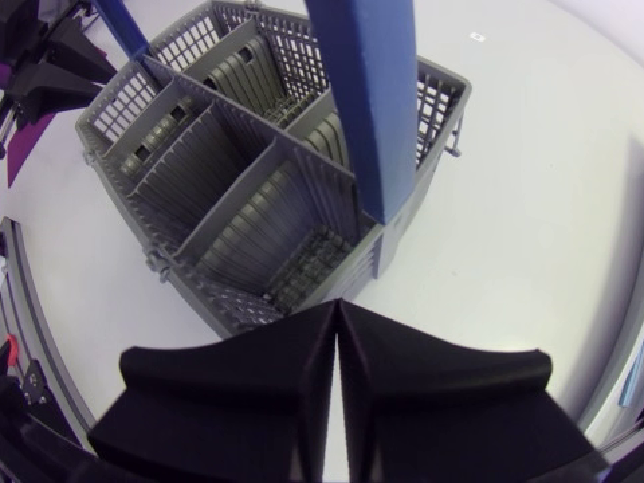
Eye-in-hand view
From where the camera stands, is the spot at 146,330 or the spot at 474,295 closer?
The spot at 474,295.
From where the camera stands, is the spot at 110,234 or the spot at 454,267 closer?
The spot at 454,267.
what depth is the spot at 580,314 at
(Unit: cm)
About 17.6 centimeters.
Now find how far the spot at 454,267 is from the spot at 208,62. (Unit: cm)
About 22.9 centimeters.
